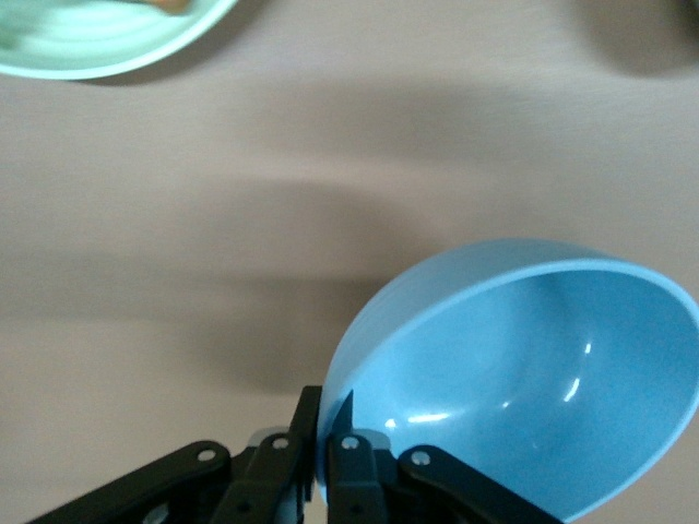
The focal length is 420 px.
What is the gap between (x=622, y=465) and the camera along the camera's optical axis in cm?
16.3

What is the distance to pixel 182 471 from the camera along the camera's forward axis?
0.104 metres

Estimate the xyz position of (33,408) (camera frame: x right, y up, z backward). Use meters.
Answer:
(-0.195, -0.087, -0.256)

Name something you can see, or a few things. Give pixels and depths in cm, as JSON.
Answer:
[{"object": "blue bowl", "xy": [524, 371], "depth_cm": 19.0}]

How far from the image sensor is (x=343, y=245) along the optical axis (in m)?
0.232

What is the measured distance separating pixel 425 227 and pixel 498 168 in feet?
0.160

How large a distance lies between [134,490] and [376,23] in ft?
0.640

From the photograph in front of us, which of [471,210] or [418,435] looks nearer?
[418,435]

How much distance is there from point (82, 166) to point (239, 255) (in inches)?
3.36

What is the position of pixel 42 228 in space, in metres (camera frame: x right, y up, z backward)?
(-0.157, 0.019, -0.212)

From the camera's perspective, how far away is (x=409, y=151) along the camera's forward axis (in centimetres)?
21.4

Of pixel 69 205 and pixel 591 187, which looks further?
pixel 591 187

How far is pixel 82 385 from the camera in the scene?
252 millimetres

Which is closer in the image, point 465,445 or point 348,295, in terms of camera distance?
point 465,445

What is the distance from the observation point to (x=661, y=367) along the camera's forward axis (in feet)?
0.502

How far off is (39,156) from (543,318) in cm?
24.1

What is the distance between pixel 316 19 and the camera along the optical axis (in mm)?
186

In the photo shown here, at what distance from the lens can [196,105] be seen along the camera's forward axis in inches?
7.70
